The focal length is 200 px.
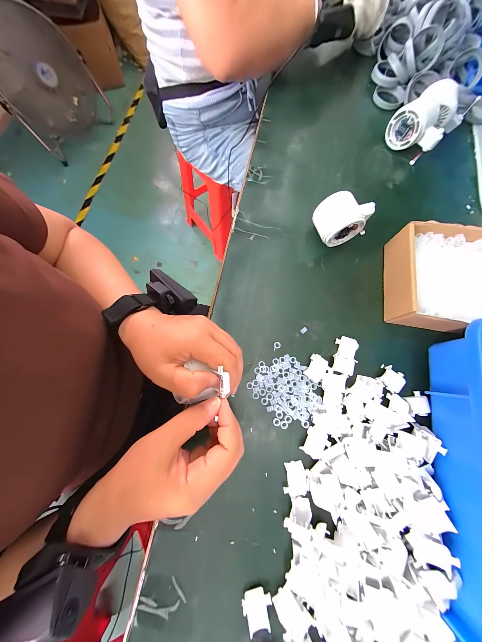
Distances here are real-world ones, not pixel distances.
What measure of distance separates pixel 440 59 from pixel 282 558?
860mm

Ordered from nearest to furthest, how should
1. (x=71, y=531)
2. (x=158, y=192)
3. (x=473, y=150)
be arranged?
(x=71, y=531) < (x=473, y=150) < (x=158, y=192)

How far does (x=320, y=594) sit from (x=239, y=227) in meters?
0.450

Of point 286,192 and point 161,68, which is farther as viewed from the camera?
point 161,68

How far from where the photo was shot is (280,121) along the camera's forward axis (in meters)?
0.385

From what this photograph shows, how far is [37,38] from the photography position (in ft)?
3.139

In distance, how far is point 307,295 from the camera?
303mm

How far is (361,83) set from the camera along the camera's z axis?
0.438 meters

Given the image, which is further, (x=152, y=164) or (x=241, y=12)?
(x=152, y=164)

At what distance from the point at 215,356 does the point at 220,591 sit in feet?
0.846

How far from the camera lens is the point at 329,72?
0.443 metres

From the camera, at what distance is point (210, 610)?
213mm

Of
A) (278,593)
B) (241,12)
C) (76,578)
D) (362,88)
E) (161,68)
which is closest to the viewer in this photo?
(76,578)

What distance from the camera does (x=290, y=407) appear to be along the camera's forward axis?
0.259 metres

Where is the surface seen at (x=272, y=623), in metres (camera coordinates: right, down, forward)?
(0.031, 0.303, 0.204)

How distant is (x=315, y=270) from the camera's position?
1.031 feet

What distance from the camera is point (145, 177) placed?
4.234ft

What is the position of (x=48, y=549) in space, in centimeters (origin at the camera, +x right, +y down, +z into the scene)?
(-14.0, 16.7, 14.8)

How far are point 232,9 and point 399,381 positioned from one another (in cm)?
60.8

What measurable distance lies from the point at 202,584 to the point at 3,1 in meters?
2.019

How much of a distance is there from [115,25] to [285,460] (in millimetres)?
2324

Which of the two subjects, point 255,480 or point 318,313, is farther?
point 318,313

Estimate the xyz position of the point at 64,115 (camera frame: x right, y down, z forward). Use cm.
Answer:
(-98.6, -115.3, 114.0)
